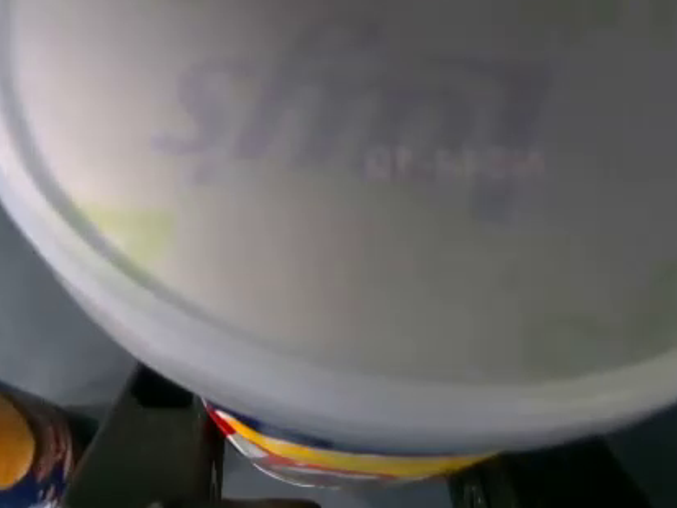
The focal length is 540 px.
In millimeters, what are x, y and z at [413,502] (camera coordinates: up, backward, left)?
(-115, -251, -34)

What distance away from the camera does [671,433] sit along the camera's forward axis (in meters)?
0.272

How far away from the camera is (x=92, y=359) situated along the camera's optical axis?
278 mm

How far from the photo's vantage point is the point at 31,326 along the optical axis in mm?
287

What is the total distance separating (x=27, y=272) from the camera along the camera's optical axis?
11.96 inches

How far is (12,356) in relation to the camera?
27.7 centimetres

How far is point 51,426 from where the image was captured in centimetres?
20.8

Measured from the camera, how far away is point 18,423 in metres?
0.184

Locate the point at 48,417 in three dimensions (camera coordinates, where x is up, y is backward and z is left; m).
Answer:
(-0.068, -0.210, 0.121)

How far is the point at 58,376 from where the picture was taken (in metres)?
0.273

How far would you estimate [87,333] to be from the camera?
28.6cm
